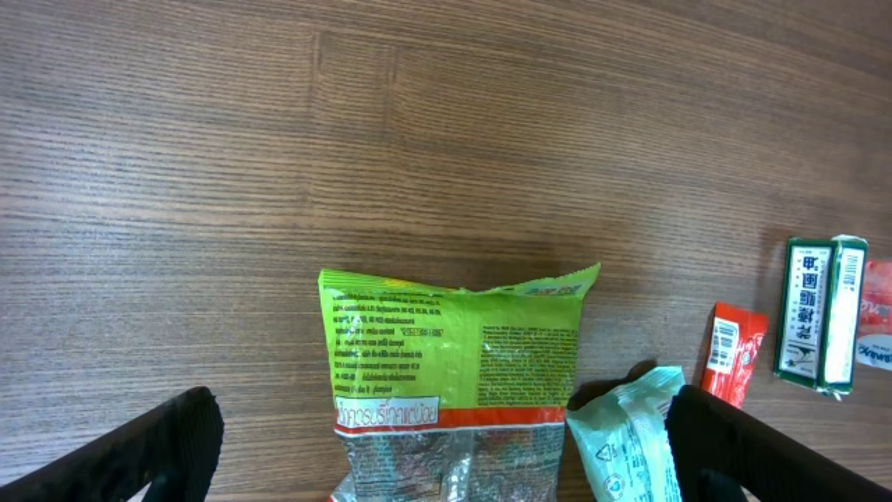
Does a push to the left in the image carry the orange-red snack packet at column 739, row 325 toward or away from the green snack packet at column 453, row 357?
Toward
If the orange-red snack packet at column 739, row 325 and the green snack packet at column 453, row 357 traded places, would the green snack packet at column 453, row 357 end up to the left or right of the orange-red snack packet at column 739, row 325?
Right
